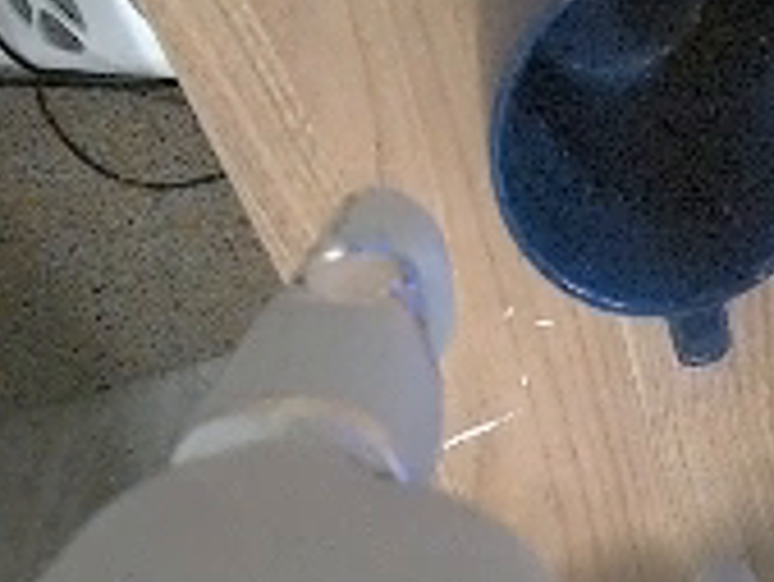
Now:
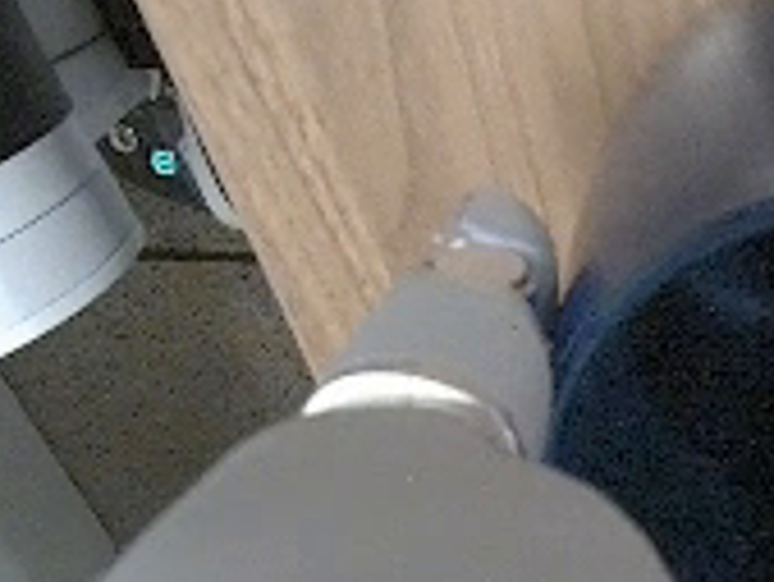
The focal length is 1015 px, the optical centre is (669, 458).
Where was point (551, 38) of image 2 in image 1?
out of view
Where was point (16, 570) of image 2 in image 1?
out of view
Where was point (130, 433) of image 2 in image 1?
out of view
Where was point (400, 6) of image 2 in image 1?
out of view
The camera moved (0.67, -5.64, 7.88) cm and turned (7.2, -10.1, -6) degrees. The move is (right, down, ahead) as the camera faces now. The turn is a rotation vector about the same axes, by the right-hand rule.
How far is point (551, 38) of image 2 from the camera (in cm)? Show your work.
In image 1: out of view, so can't triangulate
Estimated depth ≈ 20.0 cm
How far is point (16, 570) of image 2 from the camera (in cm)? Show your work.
In image 1: out of view, so can't triangulate
Estimated depth ≈ 130.2 cm
